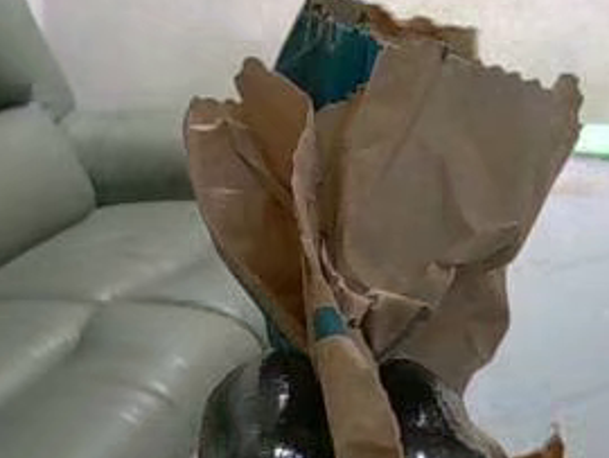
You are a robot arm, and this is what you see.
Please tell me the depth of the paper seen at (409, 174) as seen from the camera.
4.3 in.
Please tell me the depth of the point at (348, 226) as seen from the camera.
4.2 in.
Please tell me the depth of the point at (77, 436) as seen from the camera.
36.4 in.
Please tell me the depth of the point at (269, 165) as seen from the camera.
4.5 in.
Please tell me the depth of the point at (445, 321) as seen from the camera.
4.5 in.
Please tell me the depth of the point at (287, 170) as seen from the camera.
4.5 in.
